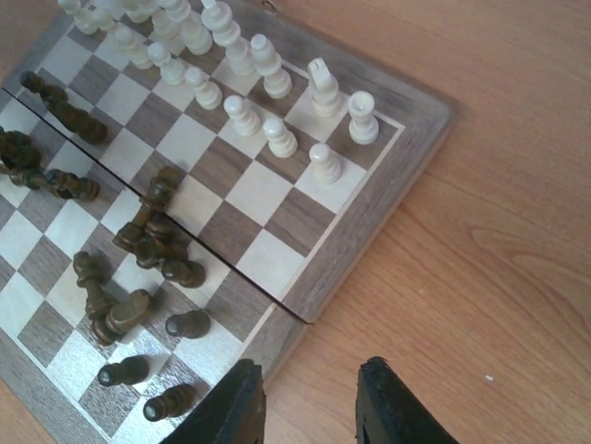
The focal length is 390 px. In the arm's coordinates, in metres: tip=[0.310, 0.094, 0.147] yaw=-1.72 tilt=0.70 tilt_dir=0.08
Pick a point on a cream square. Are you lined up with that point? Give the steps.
Cream square: pixel (260, 189)
Spot straight below the gripper: (354, 351)
Error right in the picture: about -0.051 m
Error up in the picture: about 0.091 m
Picture right, in the arm's axes = (cos(yaw), sin(yaw)) = (cos(-1.72), sin(-1.72)) = (-0.149, -0.989)
Picture up, in the arm's axes = (-sin(yaw), cos(yaw)) = (0.989, -0.149)
Move = error right * picture right + error up * picture up = -0.051 * (-0.149, -0.989) + 0.091 * (0.989, -0.149) = (0.098, 0.037) m
Target = tip + move = (0.310, 0.094) + (0.098, 0.037) = (0.408, 0.131) m
Distance to move = sqrt(0.098^2 + 0.037^2) = 0.105 m
Lined up (within 0.02 m)? 0.105 >= 0.02, so no
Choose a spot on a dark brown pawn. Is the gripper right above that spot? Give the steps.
Dark brown pawn: pixel (174, 401)
Spot straight below the gripper: (354, 351)
Error right in the picture: about -0.090 m
Error up in the picture: about -0.026 m
Picture right, in the arm's axes = (cos(yaw), sin(yaw)) = (cos(-1.72), sin(-1.72)) = (-0.149, -0.989)
Picture up, in the arm's axes = (-sin(yaw), cos(yaw)) = (0.989, -0.149)
Move = error right * picture right + error up * picture up = -0.090 * (-0.149, -0.989) + (-0.026) * (0.989, -0.149) = (-0.012, 0.093) m
Target = tip + move = (0.310, 0.094) + (-0.012, 0.093) = (0.298, 0.187) m
Distance to move = sqrt((-0.012)^2 + 0.093^2) = 0.094 m
Lined up (within 0.02 m)? 0.094 >= 0.02, so no
